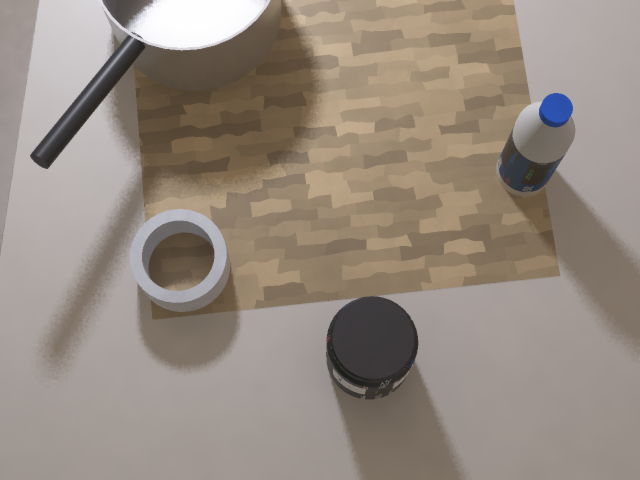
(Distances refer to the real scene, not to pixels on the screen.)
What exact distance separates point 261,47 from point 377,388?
1.337ft

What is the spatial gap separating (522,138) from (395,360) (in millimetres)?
254

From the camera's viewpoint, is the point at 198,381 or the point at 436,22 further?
the point at 436,22

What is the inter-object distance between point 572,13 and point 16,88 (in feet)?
3.83

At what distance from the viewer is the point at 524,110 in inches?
44.20

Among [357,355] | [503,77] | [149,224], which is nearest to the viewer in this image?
[357,355]

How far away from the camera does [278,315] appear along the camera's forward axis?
1207mm

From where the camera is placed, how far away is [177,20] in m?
1.29

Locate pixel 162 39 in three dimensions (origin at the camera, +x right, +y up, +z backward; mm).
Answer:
(-180, 229, -1286)

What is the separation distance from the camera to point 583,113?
49.86 inches

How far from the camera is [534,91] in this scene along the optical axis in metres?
1.27

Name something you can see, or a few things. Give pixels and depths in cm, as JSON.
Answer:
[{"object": "bottle", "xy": [536, 145], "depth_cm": 110.6}]

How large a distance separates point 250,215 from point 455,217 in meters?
0.23

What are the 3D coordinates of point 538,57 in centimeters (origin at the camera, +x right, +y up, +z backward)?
(24.9, 20.8, -128.4)

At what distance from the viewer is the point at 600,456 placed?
1168 millimetres

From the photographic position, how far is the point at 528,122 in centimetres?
110.3

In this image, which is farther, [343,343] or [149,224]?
[149,224]

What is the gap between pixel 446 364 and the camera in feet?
3.91
